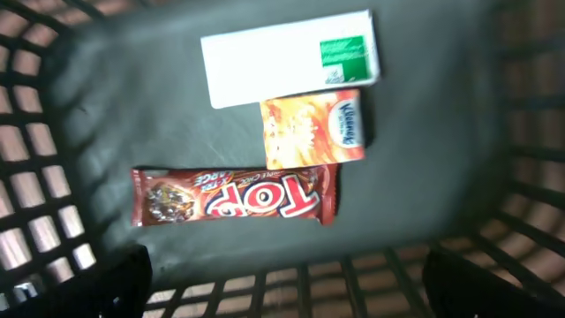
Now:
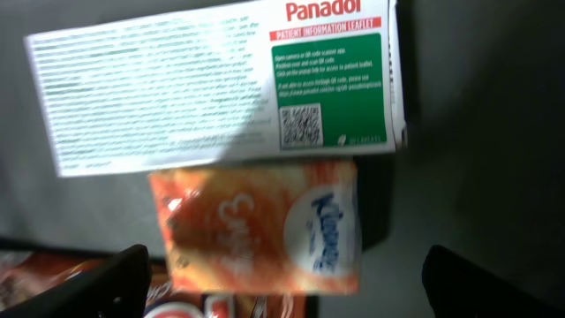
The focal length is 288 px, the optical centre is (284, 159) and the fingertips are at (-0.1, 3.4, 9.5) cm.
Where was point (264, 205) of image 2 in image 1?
[318, 110]
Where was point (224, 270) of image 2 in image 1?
[297, 149]
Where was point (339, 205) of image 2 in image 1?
[353, 108]
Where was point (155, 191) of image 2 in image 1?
[264, 109]
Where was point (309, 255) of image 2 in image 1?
[340, 136]
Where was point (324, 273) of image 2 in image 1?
[348, 145]
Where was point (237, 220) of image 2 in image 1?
[305, 119]
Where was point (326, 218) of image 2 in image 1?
[347, 115]
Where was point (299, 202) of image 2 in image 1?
[335, 108]
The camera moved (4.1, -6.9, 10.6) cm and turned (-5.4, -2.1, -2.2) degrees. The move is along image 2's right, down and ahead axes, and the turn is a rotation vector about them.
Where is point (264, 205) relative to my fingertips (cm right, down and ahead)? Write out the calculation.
In image 1: (318, 110)
Lens distortion: small
Without the rotation = (318, 110) rotated by (5.4, 2.1, 2.2) degrees = (332, 83)
Parallax in y = 83 - 205 = -122 px
Pixels from centre = 83 - 159 = -76 px
Depth = (focal length × move down - pixels from centre × move ahead) / parallax = (288 × (-6.9) - (-76) × 10.6) / (-122) = (-1987.2 - (-805.6)) / (-122) = -1181.6 / (-122) = 9.7 cm
Right of the camera = (x - centre x) × depth / focal length = (264 - 284) × 9.7 / 288 = -0.7 cm
Down from the camera = (y - centre y) × depth / focal length = (205 - 159) × 9.7 / 288 = 1.5 cm
From the fingertips = (right, down, depth) - fingertips = (-0.7, 1.5, 9.7) - (-0.1, 3.4, 9.5) = (-0.6, -1.9, 0.2) cm
Would the fingertips close on that exact spot? maybe
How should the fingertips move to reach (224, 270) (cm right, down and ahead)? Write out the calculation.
In image 1: (297, 149)
Lens distortion: small
Without the rotation = (297, 149) rotated by (5.4, 2.1, 2.2) degrees = (309, 122)
Parallax in y = 122 - 270 = -148 px
Pixels from centre = 122 - 159 = -37 px
Depth = (focal length × move down - pixels from centre × move ahead) / parallax = (288 × (-6.9) - (-37) × 10.6) / (-148) = (-1987.2 - (-392.2)) / (-148) = -1595 / (-148) = 10.8 cm
Right of the camera = (x - centre x) × depth / focal length = (224 - 284) × 10.8 / 288 = -2.2 cm
Down from the camera = (y - centre y) × depth / focal length = (270 - 159) × 10.8 / 288 = 4.2 cm
From the fingertips = (right, down, depth) - fingertips = (-2.2, 4.2, 10.8) - (-0.1, 3.4, 9.5) = (-2.1, 0.8, 1.3) cm
Would the fingertips close on that exact spot? maybe
